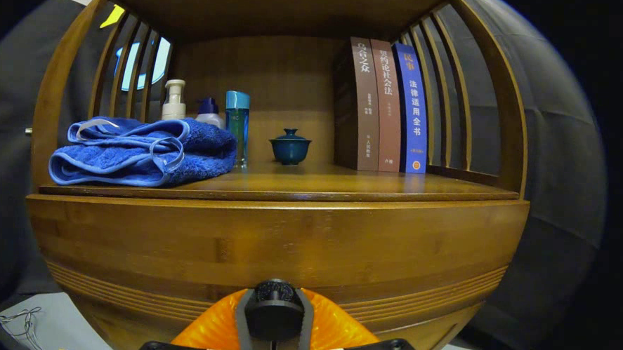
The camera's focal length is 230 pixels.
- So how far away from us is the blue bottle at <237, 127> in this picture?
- The depth of the blue bottle at <237, 127> is 35.0 centimetres.
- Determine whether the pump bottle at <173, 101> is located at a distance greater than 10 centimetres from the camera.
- yep
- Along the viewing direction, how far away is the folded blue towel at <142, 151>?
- In camera coordinates, the folded blue towel at <142, 151> has a depth of 14.6 centimetres.
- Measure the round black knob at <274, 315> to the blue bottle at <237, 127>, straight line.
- From the round black knob at <274, 315> to the blue bottle at <237, 127> it is 32.1 centimetres.
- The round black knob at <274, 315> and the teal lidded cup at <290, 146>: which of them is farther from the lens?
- Of the round black knob at <274, 315> and the teal lidded cup at <290, 146>, the camera is farther from the teal lidded cup.
